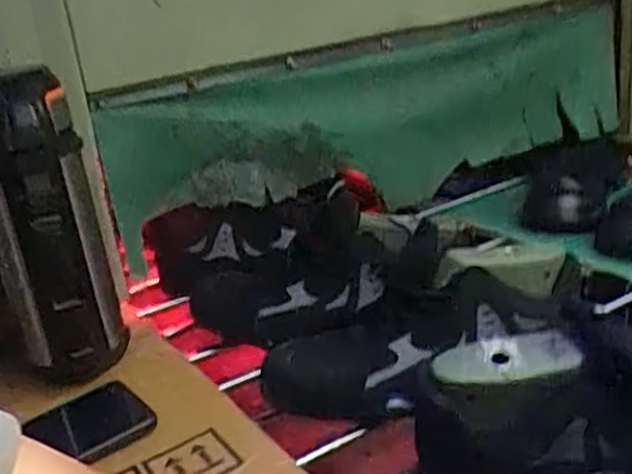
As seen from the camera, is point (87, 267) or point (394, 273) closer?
point (87, 267)

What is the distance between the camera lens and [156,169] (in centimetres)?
88.5

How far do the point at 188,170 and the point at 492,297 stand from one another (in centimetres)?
40.3

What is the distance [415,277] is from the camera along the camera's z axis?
2.255ft

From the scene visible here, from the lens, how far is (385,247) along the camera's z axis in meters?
0.725

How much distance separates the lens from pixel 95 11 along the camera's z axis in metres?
0.820

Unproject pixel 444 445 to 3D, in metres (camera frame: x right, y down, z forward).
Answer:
(0.093, 0.150, 0.536)

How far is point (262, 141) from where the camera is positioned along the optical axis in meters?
0.902

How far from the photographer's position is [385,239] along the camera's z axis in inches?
28.30

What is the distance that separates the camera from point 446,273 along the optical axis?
64.7cm

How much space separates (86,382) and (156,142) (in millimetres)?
316

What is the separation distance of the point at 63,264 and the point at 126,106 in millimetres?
320

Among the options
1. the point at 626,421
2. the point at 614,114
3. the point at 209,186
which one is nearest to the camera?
the point at 626,421

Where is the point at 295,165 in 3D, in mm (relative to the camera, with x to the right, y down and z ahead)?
(-25, -90, 930)

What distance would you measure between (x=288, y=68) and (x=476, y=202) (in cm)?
41.1

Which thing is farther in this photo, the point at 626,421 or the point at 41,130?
the point at 41,130

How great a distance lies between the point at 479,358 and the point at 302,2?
434 millimetres

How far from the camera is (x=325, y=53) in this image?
3.107ft

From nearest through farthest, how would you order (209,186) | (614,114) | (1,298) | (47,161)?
(47,161) → (1,298) → (209,186) → (614,114)

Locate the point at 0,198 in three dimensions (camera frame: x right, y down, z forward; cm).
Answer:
(-25.7, -3.1, 60.7)

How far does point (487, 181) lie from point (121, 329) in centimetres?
65.4

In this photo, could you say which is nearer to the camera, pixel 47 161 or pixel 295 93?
pixel 47 161

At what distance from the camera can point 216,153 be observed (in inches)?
34.61
